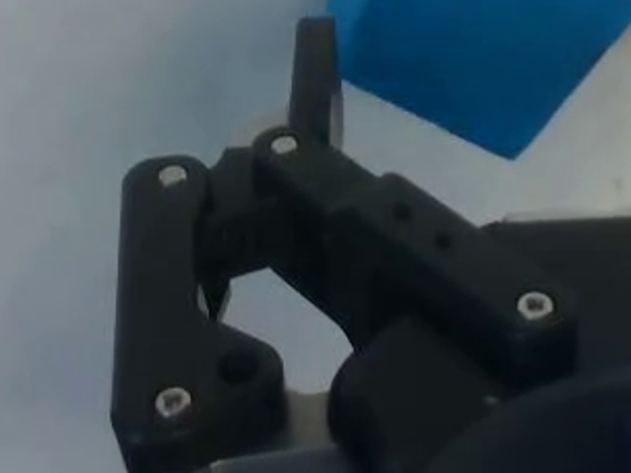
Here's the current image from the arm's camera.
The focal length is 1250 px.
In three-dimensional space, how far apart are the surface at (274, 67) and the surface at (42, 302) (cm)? Approx. 11.2 cm
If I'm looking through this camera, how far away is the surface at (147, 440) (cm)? Approx. 14.3 cm
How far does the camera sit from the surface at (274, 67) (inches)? Approx. 12.6 in
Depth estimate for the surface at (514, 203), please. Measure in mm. Approx. 346 mm
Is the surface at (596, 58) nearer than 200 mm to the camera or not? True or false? False
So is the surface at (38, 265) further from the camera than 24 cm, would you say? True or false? True
